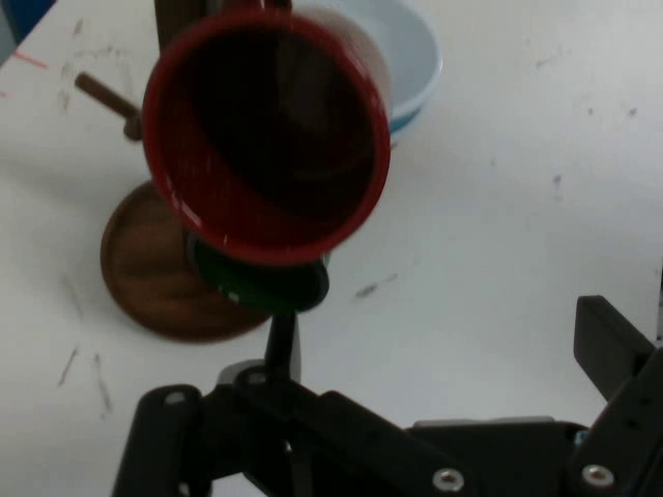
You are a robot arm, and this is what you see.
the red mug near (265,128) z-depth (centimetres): 31.9
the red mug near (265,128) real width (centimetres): 9.8
